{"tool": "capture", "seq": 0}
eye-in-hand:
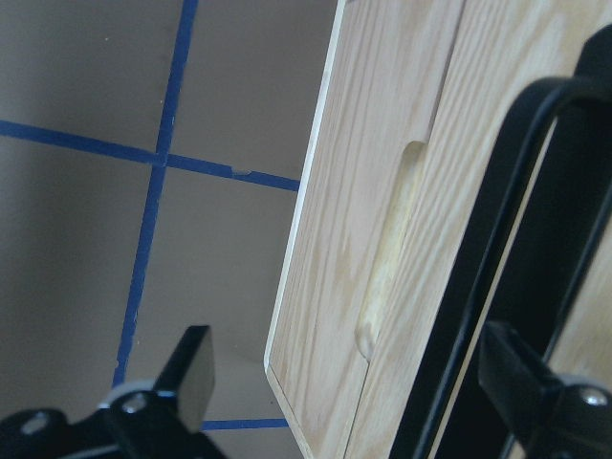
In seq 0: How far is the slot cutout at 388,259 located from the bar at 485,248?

I'd say 11.9cm.

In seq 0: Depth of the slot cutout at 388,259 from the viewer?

About 24.4cm.

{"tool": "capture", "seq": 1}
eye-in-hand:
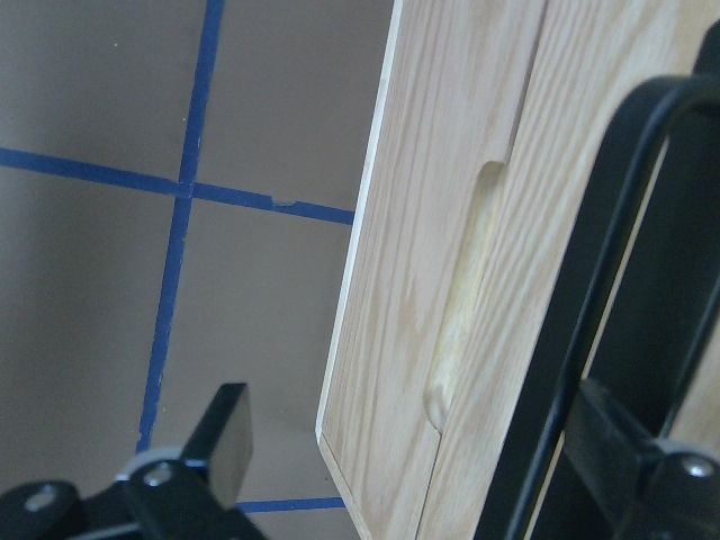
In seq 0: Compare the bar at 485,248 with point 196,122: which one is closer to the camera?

Should be the bar at 485,248.

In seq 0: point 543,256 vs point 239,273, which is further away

That would be point 239,273.

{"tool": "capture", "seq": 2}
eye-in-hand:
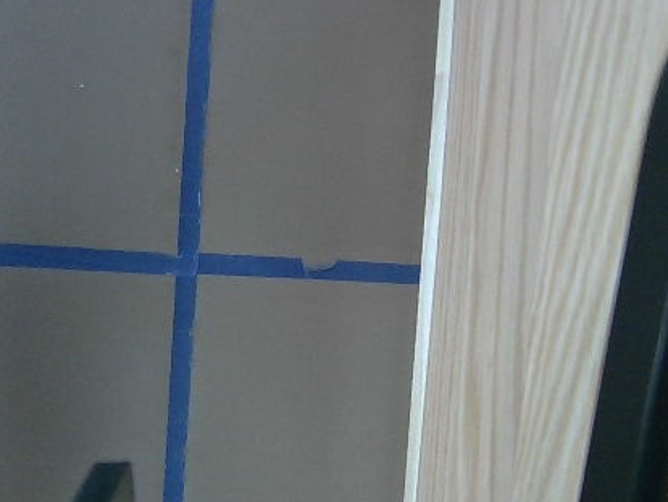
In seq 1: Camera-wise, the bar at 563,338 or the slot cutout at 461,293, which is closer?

The nearer one is the bar.

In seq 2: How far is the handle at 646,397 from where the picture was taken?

11.0cm or so.

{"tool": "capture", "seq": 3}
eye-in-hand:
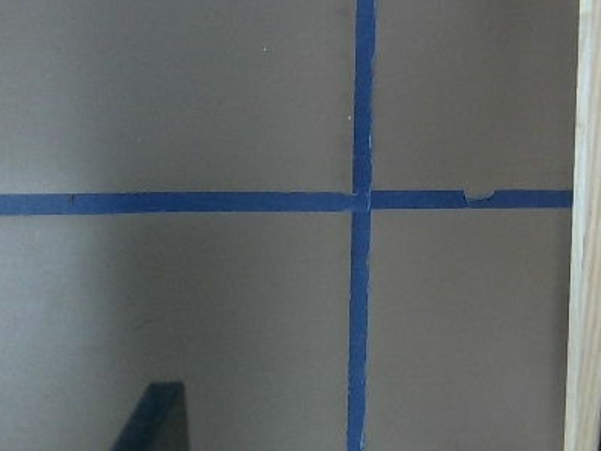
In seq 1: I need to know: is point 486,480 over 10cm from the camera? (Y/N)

Y

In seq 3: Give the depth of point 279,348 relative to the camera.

Close to 36.5cm.

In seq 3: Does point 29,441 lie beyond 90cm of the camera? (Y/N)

N

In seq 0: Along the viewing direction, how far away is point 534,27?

16.6cm, roughly.

